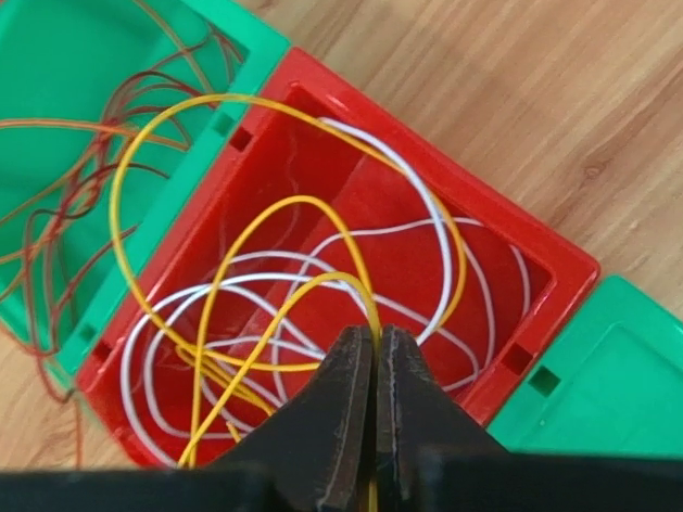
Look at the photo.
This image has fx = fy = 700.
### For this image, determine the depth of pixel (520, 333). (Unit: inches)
7.6

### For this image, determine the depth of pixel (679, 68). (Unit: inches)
10.0

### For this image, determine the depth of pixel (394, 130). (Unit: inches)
8.3

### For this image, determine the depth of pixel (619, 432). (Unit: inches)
7.3

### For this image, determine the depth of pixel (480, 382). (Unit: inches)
7.8

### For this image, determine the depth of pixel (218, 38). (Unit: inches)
12.3

